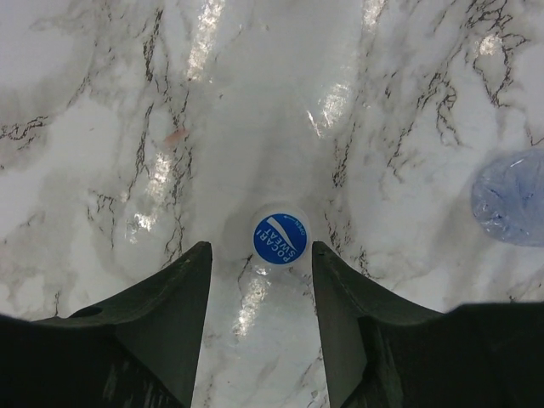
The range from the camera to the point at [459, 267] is 17.4 cm.
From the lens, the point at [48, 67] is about 15.1 cm away.
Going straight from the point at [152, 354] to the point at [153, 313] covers 0.9 cm.
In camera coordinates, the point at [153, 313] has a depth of 7.8 cm.
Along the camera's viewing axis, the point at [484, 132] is 15.7 cm out.
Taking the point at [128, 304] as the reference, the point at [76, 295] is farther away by 9.6 cm.
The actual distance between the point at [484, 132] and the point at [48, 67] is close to 20.5 cm.
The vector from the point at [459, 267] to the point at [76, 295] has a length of 20.4 cm.
